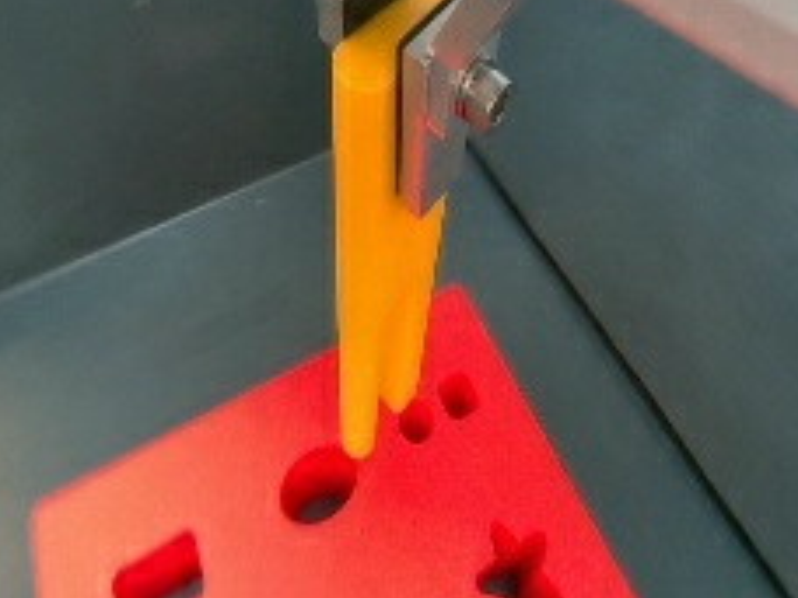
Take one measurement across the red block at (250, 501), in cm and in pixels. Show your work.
True size ≈ 24.6 cm
Edges: (43, 501), (579, 501)
Size in pixels = 579 − 43 = 536 px
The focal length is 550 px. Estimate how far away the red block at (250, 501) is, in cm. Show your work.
Depth = focal length × true size / size in pixels = 550 × 24.6 / 536 = 25.2 cm
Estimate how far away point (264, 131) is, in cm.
39.8
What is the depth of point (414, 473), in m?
0.259
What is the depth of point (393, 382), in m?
0.231
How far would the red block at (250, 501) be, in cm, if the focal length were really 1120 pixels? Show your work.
Depth = focal length × true size / size in pixels = 1120 × 24.6 / 536 = 51.4 cm
